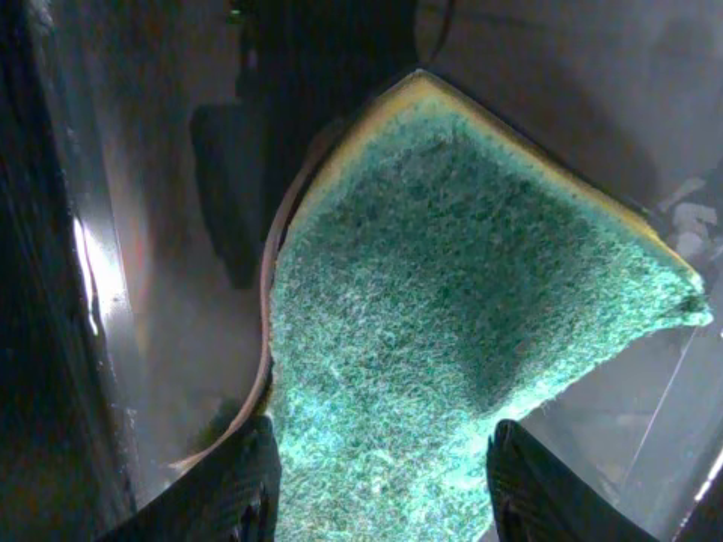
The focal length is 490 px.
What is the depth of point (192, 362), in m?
0.116
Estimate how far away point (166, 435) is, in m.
0.127
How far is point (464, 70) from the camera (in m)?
0.091
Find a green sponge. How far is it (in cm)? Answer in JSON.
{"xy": [470, 301], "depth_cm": 8.4}
